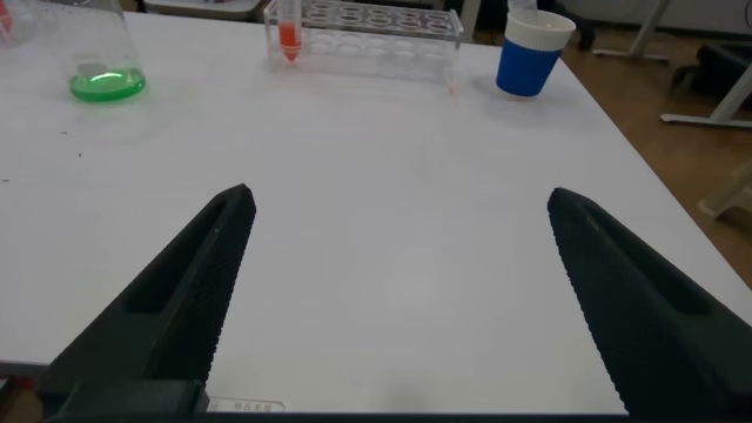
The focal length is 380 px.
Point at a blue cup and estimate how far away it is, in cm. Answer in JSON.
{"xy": [538, 29], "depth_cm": 42.2}
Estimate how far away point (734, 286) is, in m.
0.30
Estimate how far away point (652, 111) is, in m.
2.14
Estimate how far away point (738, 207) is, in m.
1.52
